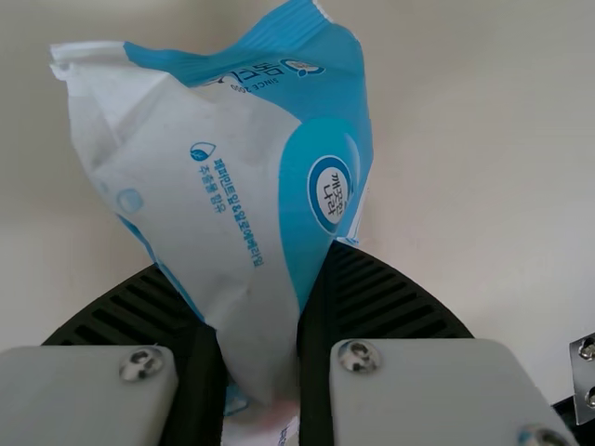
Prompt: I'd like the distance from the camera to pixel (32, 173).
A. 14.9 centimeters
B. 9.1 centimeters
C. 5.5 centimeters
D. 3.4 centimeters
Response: A. 14.9 centimeters

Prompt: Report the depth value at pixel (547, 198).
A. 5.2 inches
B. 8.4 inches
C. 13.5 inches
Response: B. 8.4 inches

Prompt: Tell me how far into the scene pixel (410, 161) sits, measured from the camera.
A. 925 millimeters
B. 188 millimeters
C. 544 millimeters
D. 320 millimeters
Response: B. 188 millimeters

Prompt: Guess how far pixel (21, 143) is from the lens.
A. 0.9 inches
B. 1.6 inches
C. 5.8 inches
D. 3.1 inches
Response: C. 5.8 inches

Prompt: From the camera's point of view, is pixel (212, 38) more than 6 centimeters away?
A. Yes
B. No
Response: A. Yes

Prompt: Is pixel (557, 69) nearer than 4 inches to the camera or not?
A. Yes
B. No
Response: B. No

